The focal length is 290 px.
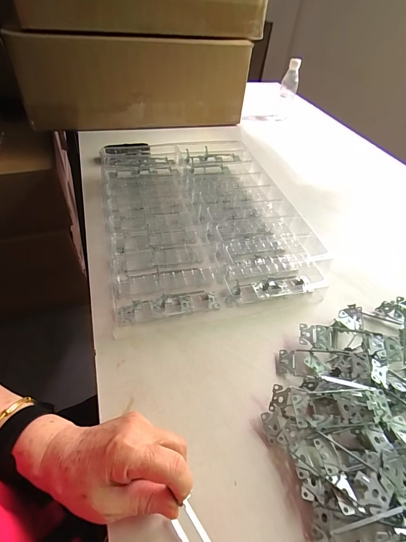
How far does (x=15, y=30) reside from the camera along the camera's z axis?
648mm

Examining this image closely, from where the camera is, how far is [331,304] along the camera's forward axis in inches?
18.15

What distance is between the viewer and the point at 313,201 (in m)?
0.673

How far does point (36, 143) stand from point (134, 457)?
0.966 metres

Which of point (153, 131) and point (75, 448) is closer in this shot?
point (75, 448)

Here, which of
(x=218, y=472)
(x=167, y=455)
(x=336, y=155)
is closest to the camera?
(x=167, y=455)

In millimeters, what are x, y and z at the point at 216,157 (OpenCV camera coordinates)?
(31, -268, 679)

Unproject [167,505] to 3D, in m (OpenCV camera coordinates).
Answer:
(-0.031, 0.206, 0.252)

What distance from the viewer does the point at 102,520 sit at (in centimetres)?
23.7

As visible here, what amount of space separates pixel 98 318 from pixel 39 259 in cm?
80.2

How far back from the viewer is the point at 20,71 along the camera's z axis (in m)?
0.740

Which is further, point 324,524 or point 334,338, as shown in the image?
point 334,338

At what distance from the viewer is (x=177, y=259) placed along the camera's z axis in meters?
0.492

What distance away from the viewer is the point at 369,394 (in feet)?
1.084

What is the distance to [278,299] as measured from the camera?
18.07 inches

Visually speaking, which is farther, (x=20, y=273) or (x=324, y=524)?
(x=20, y=273)

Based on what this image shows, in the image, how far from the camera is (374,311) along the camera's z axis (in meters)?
0.457

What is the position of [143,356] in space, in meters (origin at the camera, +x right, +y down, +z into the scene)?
(-0.078, 0.113, 0.379)

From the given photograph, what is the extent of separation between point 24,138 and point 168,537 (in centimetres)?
104.4

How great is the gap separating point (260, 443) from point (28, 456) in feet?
0.762

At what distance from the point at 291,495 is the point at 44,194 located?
0.976 metres

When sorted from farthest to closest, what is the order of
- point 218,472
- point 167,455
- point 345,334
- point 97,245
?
point 97,245, point 345,334, point 218,472, point 167,455

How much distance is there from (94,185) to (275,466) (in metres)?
0.597
